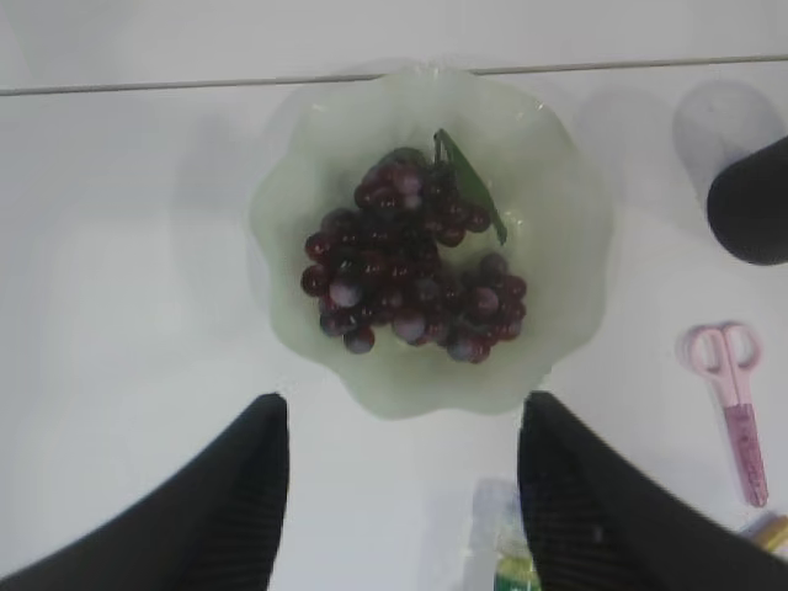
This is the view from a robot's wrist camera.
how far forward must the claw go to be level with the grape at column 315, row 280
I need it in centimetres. 20.9 centimetres ahead.
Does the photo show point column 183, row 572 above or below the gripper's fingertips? Point column 183, row 572 appears below the gripper's fingertips in the photo.
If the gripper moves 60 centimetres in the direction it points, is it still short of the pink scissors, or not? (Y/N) N
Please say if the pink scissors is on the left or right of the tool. That's right.
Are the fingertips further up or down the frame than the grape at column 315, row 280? The fingertips are further down in the frame.
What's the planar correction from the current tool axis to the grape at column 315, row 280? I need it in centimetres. It's 4.7 centimetres to the left and 4.9 centimetres down in the gripper's frame.
